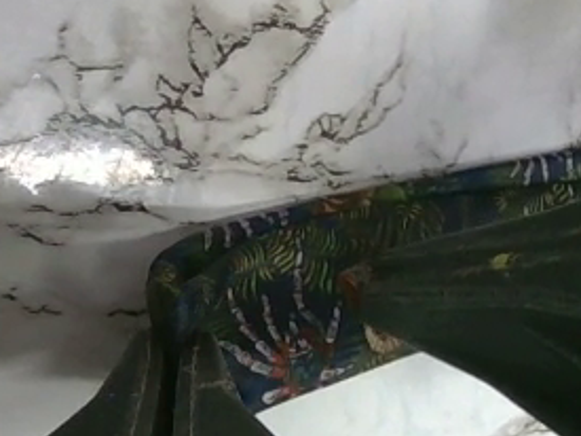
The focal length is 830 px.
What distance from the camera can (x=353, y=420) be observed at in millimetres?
216

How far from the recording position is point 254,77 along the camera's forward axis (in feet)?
0.522

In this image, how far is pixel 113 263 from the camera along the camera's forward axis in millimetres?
155

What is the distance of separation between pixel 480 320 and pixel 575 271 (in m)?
0.022

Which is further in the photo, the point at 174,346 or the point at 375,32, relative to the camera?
the point at 375,32

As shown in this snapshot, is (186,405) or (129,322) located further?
(129,322)

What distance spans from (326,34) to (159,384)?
82 millimetres

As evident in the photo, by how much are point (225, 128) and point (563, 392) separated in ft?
0.257

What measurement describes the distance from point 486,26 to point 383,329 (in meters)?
0.074

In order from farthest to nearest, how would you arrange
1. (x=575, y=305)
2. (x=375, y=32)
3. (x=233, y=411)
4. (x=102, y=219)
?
(x=375, y=32), (x=102, y=219), (x=575, y=305), (x=233, y=411)

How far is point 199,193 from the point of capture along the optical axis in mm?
161

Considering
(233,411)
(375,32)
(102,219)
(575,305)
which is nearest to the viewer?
(233,411)

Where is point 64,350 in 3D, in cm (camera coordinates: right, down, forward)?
(-4.3, 2.5, 15.5)

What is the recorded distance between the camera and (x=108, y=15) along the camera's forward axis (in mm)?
137

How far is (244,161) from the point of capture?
16.5 cm

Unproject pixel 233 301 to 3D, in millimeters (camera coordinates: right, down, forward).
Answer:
(-11, 16, 160)

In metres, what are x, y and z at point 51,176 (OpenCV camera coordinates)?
(-0.042, -0.007, 0.141)

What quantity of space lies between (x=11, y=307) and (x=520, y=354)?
91 millimetres

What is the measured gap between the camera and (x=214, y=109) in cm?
15.6

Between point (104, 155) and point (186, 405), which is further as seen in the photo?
point (104, 155)

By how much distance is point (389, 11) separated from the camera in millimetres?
174

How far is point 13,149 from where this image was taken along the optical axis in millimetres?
135

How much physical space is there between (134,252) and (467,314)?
0.062 metres
